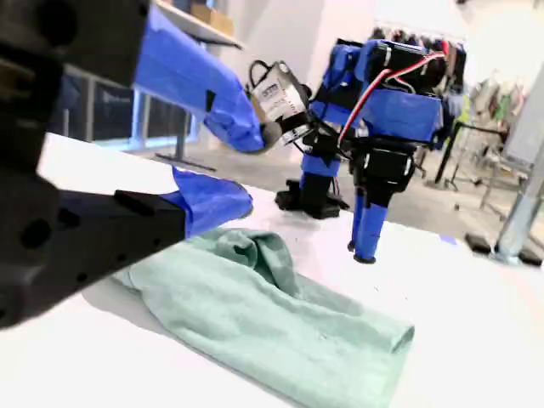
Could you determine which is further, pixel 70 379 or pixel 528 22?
pixel 528 22

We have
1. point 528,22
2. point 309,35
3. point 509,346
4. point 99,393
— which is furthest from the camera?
point 528,22

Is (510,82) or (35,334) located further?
(510,82)

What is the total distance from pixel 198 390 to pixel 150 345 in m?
0.04

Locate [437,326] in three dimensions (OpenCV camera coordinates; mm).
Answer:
(102, 100, 259)

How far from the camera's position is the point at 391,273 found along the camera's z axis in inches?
12.69

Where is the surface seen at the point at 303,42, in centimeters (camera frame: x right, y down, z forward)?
(7.9, -111.3, 242.6)

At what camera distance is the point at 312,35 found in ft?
7.88

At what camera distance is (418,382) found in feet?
0.67

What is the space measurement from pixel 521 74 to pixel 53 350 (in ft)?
13.62

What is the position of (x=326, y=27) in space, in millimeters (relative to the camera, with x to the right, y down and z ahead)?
(231, -1204, 2397)

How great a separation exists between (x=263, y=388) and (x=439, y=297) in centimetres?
17.7

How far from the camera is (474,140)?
341.3 cm

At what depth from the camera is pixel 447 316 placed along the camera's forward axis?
0.900 ft

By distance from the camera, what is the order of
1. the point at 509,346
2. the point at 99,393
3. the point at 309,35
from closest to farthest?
the point at 99,393, the point at 509,346, the point at 309,35

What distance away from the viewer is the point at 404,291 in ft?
0.97

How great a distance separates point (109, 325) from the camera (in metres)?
0.20

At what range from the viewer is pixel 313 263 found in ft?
1.02

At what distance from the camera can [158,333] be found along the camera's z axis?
203mm

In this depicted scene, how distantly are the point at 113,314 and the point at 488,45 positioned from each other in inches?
161.81

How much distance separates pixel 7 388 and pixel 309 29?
8.501 feet
